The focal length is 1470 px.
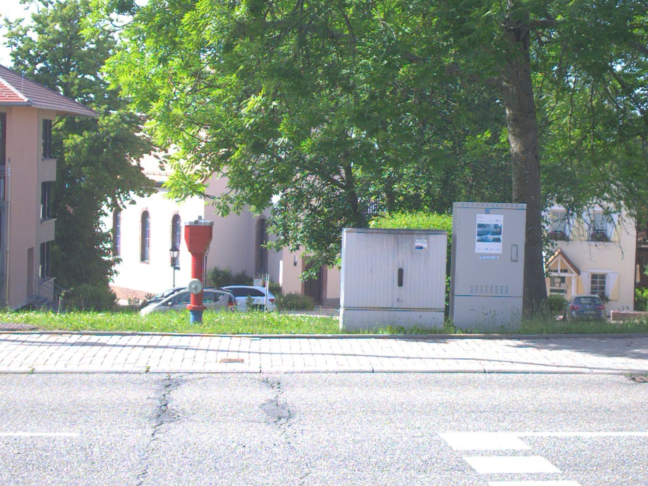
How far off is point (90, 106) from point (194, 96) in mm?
59605

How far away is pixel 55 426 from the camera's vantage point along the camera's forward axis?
10.2 metres

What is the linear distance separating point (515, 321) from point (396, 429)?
590 cm

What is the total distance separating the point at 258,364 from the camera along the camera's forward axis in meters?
13.6

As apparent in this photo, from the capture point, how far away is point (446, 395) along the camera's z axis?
11.9 meters

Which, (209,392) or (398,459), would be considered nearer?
(398,459)

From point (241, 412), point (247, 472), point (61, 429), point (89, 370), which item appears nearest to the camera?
point (247, 472)

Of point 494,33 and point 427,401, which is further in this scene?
point 494,33

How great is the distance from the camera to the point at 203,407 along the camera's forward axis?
11.1 m

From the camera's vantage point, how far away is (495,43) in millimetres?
15407

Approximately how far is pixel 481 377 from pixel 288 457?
173 inches

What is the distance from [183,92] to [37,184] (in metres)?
48.4

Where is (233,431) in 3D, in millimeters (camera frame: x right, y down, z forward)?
(-613, 1279, 10041)

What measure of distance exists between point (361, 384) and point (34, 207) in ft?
176

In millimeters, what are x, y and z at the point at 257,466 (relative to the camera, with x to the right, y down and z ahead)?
(-396, 1327, 8787)

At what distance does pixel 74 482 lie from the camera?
819 centimetres

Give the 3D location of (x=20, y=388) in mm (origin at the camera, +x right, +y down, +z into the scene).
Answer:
(-2496, 1188, 12115)

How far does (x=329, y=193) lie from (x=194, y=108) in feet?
39.3

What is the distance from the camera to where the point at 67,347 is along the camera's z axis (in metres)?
14.6

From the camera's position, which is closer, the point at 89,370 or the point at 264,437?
the point at 264,437

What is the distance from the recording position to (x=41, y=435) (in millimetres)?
9809

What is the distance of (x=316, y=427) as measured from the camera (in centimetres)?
1031

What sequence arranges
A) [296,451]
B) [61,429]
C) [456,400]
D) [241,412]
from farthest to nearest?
[456,400] > [241,412] > [61,429] > [296,451]
